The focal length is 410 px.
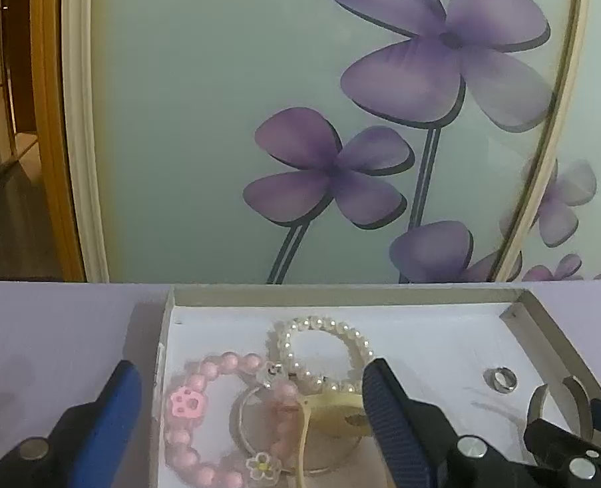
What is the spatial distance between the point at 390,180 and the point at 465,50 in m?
0.26

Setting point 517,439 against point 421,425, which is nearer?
point 421,425

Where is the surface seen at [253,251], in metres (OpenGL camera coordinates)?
(-0.079, -0.012, -0.697)

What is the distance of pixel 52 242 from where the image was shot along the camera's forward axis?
5.217ft

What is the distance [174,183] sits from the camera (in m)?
0.60

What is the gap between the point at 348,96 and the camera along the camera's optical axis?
1.905 feet

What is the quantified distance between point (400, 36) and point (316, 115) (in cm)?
18.0

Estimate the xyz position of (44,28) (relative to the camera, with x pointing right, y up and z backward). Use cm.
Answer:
(-32.2, 29.0, -40.1)

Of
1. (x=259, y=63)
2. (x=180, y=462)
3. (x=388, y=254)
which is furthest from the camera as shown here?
(x=388, y=254)

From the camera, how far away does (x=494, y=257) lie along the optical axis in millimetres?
824

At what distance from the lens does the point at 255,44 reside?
511 mm

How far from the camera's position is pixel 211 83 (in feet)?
1.74

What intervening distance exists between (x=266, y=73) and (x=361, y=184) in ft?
0.79

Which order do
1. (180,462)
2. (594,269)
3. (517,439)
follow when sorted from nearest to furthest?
(180,462), (517,439), (594,269)

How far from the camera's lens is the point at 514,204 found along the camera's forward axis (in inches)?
29.78

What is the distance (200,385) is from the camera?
0.703ft

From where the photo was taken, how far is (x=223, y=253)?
68.7cm

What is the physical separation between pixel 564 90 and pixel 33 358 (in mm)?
869

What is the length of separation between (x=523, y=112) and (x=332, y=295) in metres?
0.60

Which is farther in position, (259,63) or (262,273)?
(262,273)

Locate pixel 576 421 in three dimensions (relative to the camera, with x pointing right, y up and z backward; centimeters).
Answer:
(21.0, -12.5, -23.1)

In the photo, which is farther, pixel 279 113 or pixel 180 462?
pixel 279 113

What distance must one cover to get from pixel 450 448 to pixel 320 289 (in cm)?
21.0
